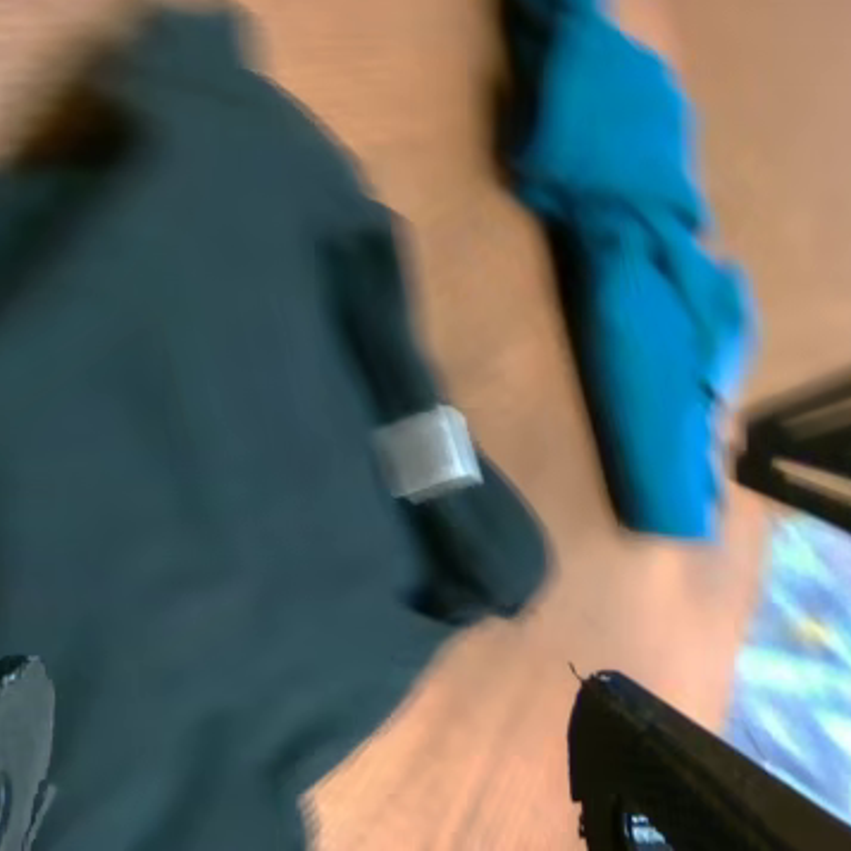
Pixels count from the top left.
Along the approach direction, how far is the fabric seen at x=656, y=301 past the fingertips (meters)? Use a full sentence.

Along where the gripper points, the separation between its tips and the fabric seen at x=656, y=301 is 0.39 meters.

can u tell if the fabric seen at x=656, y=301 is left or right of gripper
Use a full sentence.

From the hand's current position, the fabric seen at x=656, y=301 is to the right.

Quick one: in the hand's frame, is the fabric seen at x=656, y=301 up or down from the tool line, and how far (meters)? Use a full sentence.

The up/down offset of the fabric seen at x=656, y=301 from the tool axis, in the gripper frame, is 0.07 meters down.

